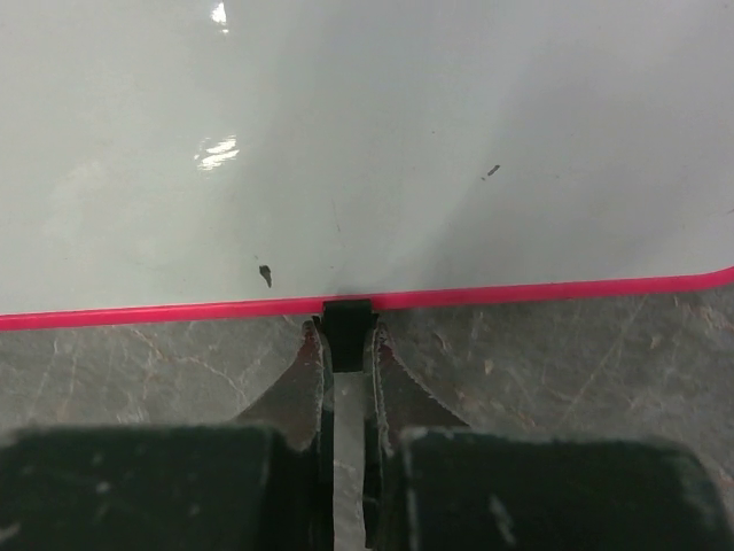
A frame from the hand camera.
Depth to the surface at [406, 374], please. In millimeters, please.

About 99 mm

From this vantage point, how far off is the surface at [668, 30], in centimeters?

About 11.6 cm

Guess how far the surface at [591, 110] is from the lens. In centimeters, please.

About 12.2 cm

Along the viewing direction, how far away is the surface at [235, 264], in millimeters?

About 133 mm

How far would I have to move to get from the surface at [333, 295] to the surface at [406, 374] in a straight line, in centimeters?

About 4.5 cm

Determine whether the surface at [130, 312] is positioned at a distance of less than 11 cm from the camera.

No

